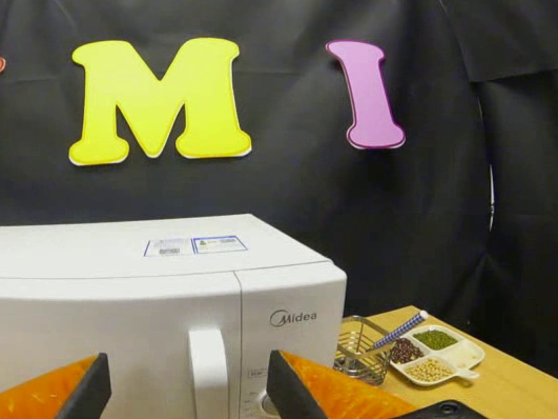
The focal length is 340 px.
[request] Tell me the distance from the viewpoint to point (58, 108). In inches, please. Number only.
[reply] 19.1
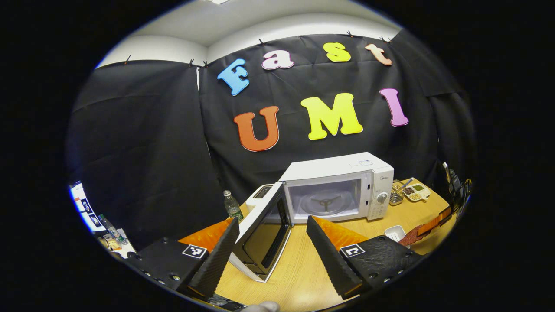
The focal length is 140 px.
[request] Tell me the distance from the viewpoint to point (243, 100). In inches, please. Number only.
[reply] 32.3
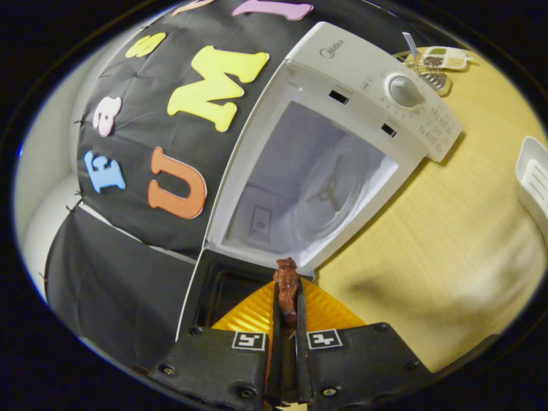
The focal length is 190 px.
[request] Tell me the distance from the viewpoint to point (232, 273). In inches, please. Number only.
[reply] 10.1
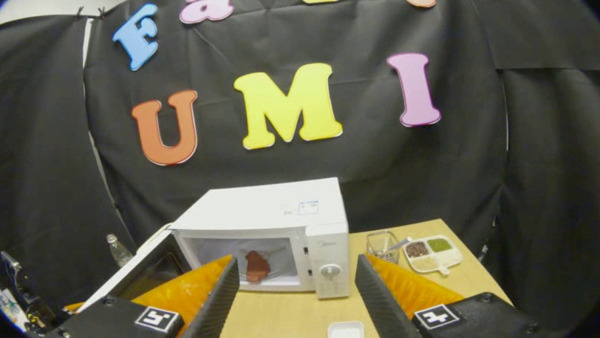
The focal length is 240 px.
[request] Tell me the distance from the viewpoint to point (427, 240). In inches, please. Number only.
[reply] 24.9
